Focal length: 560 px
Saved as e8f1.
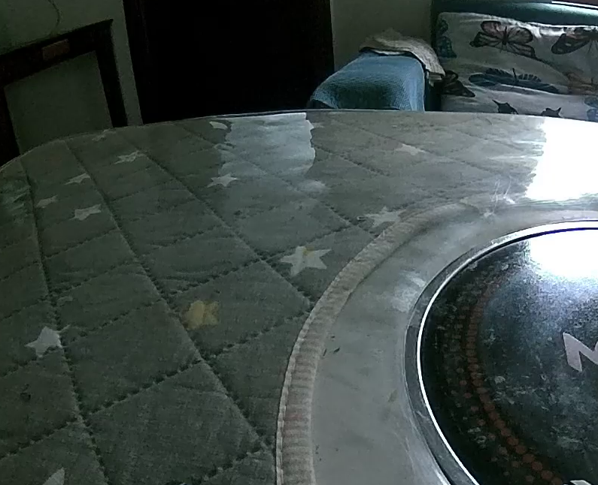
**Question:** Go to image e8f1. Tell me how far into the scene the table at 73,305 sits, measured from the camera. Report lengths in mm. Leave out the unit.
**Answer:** 270

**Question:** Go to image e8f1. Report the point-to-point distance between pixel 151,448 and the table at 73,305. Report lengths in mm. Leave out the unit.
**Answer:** 119

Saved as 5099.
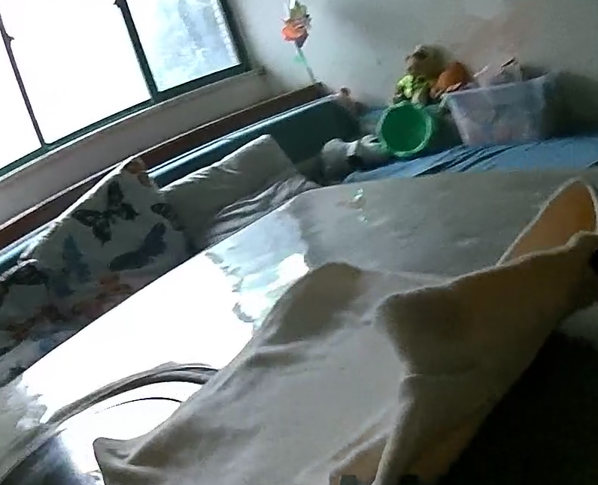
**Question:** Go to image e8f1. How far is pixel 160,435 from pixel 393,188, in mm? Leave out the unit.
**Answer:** 221

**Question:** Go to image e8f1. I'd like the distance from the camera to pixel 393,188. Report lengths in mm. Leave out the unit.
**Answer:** 347

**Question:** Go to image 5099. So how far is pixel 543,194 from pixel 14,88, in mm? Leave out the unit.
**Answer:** 2919

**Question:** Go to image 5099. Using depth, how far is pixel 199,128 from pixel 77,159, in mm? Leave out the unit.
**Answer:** 666

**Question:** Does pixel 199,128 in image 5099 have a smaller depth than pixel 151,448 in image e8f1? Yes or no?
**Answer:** no

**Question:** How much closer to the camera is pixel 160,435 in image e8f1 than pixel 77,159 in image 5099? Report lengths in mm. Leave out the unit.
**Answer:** 2642

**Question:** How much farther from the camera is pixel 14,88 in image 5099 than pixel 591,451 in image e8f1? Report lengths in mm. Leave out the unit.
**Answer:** 2548

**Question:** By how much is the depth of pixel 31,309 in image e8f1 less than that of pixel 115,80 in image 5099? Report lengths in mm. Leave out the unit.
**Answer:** 2800

